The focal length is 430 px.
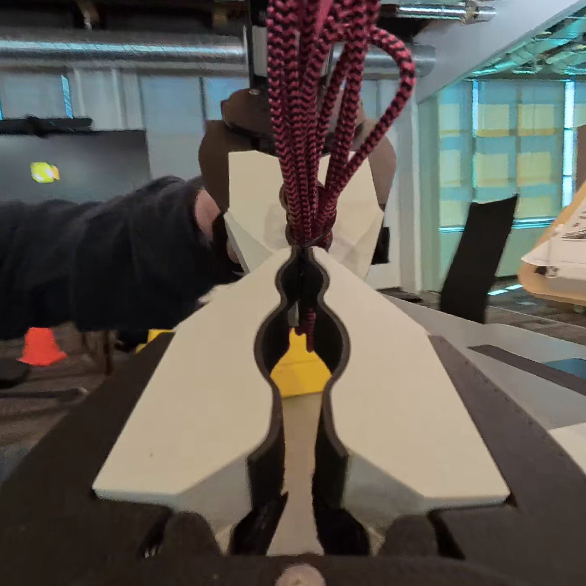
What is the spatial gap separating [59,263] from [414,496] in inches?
14.08

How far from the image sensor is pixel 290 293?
0.408 ft

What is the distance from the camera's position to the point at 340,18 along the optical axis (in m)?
0.099

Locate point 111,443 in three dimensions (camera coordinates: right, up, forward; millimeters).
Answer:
(-29, -25, 71)

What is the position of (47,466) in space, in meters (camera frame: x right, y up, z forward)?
(-0.038, -0.027, 0.068)

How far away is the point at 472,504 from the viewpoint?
63 mm

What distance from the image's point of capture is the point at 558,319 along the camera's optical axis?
147.07 inches

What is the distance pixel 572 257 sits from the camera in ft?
1.364

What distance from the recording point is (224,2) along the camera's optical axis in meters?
4.195

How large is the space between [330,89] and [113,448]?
0.101 meters

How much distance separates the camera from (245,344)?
9.2cm

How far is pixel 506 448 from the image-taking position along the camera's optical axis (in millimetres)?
70

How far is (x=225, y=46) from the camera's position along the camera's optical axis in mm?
4442

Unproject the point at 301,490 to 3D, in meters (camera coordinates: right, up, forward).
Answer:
(0.009, -0.180, 0.391)
